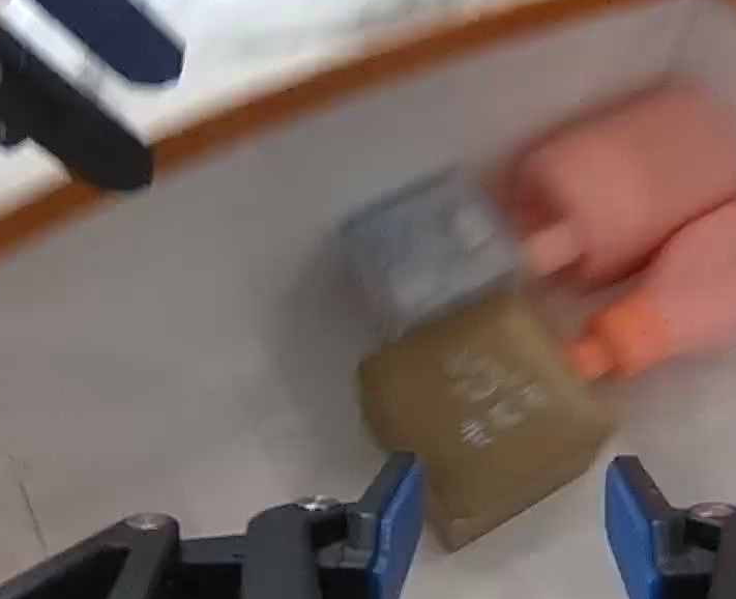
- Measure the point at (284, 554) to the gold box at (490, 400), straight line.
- About 14.3cm
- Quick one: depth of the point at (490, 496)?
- About 21.4cm
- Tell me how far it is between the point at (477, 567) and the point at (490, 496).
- About 4.1cm
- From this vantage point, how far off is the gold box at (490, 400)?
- About 22.4cm
